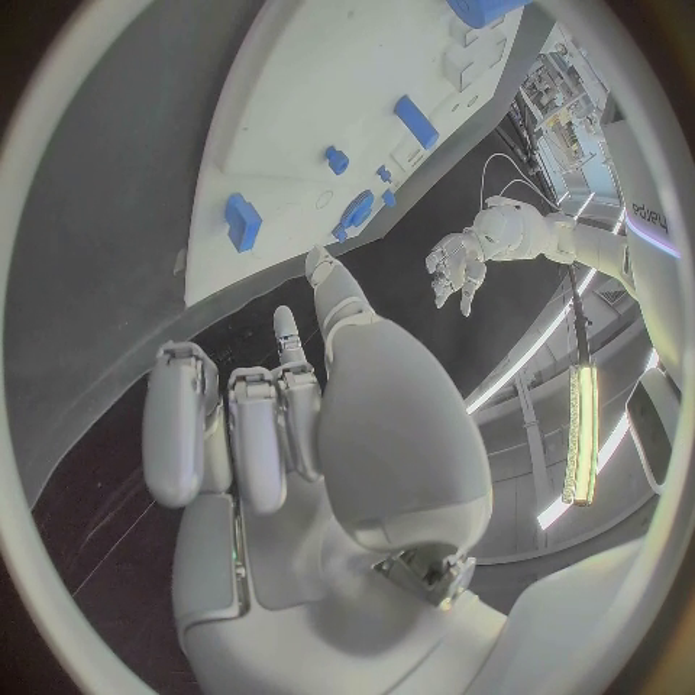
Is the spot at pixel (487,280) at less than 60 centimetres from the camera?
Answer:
No.
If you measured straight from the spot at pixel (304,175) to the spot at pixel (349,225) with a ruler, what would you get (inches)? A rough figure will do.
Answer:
7 inches.
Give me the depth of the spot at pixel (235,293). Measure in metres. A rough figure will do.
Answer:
0.21 metres.
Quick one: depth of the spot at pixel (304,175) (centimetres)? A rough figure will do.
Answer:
12 centimetres.
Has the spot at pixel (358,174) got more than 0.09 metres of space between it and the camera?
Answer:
Yes.
